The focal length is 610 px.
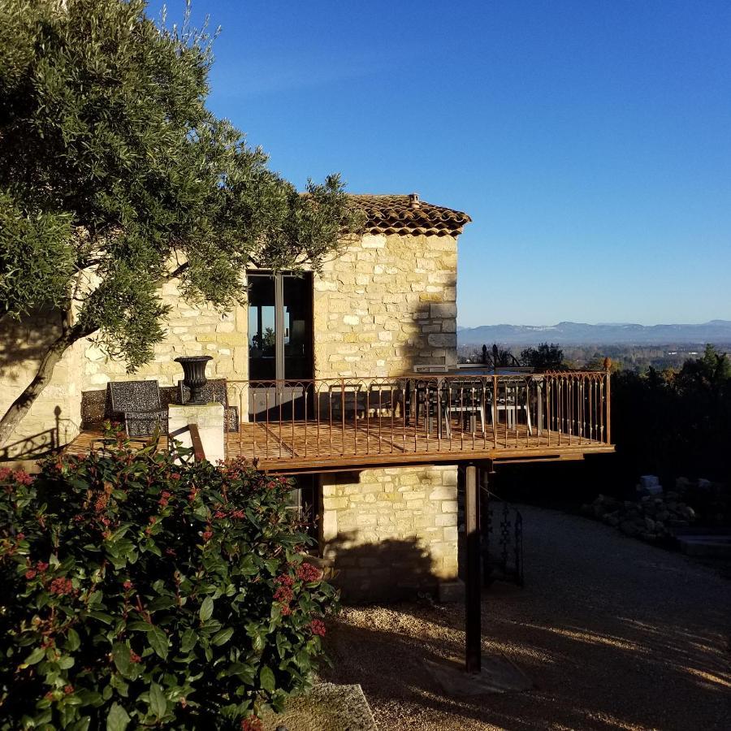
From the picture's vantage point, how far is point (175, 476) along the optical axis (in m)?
3.51

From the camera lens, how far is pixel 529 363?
68.0ft

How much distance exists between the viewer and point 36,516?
2854 millimetres

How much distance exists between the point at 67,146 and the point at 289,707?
14.1 feet

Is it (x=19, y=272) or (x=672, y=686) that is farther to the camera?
(x=672, y=686)

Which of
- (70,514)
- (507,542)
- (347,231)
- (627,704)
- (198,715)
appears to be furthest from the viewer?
(507,542)

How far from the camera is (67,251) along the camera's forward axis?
185 inches

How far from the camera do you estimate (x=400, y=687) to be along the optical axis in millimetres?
7043

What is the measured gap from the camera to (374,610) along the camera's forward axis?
29.7 ft

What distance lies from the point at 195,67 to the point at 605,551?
12.4m

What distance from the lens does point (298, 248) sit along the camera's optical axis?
7891 millimetres

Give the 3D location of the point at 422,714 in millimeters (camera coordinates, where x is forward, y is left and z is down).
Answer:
(6457, -606, 3691)

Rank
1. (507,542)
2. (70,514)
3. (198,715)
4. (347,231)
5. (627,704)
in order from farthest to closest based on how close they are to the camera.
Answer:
(507,542), (347,231), (627,704), (70,514), (198,715)

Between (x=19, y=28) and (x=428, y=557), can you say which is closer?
(x=19, y=28)

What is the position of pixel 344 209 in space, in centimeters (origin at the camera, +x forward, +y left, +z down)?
(807, 27, -207)

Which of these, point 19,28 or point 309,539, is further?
point 19,28

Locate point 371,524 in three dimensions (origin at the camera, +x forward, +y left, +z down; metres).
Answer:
(9.21, -0.09, 2.40)

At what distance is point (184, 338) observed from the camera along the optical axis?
8953 mm

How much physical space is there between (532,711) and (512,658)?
128 centimetres

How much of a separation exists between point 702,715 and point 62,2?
387 inches

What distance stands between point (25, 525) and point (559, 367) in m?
14.3

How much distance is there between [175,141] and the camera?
18.2 feet

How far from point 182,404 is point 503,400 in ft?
14.4
